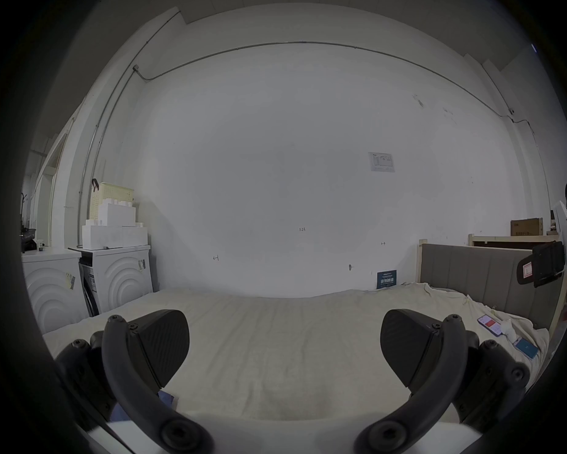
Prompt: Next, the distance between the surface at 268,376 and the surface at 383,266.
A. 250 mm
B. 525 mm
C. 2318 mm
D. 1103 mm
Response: D

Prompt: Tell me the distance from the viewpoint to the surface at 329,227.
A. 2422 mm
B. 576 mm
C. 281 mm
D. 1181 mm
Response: D

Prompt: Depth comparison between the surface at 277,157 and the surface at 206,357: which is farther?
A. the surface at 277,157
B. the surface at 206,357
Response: A

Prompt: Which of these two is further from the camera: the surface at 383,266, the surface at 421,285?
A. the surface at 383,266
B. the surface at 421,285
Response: A

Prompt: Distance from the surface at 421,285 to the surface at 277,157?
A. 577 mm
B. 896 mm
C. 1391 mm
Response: C

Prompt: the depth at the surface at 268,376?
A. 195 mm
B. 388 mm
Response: B

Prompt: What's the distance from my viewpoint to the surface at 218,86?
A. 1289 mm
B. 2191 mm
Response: A

